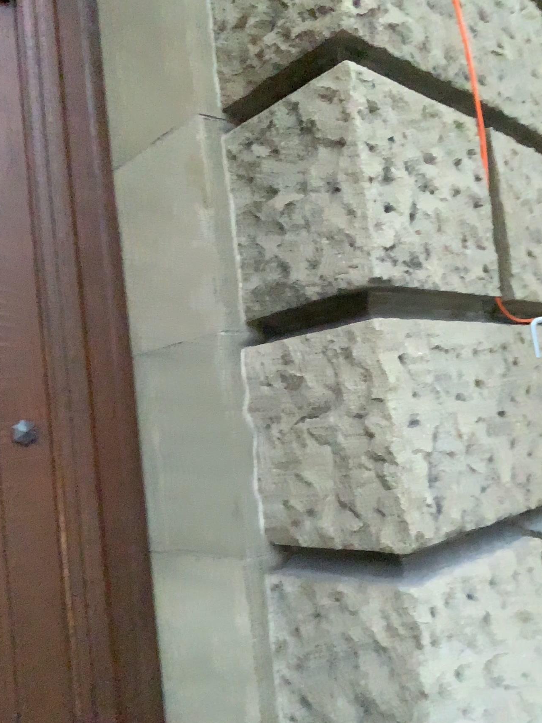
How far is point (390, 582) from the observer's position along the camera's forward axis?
1280mm

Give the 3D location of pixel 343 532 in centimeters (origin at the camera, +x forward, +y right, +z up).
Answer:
(131, 14, -33)

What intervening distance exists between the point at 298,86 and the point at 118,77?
0.57 metres

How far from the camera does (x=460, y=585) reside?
133 centimetres

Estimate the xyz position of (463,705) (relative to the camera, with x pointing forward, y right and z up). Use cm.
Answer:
(130, 37, -67)

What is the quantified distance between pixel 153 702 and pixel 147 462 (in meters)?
0.59

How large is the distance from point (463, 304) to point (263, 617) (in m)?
0.88

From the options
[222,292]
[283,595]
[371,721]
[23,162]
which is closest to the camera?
[371,721]

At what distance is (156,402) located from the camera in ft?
5.43

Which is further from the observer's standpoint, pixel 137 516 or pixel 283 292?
pixel 137 516

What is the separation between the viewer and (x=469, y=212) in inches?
64.0

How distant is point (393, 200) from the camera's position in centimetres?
139

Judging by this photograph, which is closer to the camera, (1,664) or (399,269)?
(399,269)

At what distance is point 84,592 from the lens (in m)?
1.62

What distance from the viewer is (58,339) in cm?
168

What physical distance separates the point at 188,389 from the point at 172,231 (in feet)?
1.23

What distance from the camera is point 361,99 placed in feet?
4.46

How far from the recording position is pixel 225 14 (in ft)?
5.11

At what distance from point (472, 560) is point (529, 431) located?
428 millimetres

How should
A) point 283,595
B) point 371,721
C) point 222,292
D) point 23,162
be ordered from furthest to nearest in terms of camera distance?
point 23,162 > point 222,292 > point 283,595 > point 371,721

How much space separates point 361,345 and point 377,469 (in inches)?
9.3

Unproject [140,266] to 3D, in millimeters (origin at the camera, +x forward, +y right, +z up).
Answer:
(1711, -332, 241)

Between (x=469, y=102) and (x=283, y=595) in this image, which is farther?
(x=469, y=102)
